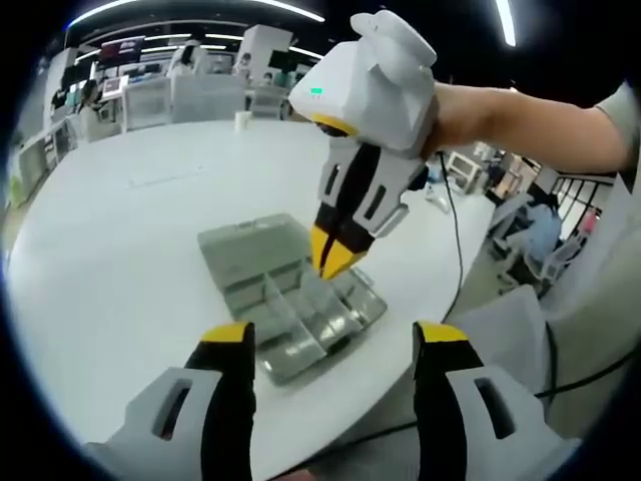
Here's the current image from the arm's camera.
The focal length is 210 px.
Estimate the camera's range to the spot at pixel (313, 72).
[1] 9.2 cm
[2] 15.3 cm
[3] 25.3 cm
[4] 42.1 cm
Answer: [1] 9.2 cm
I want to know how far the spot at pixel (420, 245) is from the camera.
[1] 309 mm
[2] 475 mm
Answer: [2] 475 mm
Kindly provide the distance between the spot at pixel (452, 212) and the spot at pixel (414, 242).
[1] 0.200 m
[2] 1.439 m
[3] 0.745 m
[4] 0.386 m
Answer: [4] 0.386 m
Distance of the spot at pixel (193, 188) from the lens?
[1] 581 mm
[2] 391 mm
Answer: [2] 391 mm
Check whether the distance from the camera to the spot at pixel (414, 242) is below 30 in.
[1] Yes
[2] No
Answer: [1] Yes
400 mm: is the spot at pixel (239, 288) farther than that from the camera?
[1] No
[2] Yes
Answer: [1] No
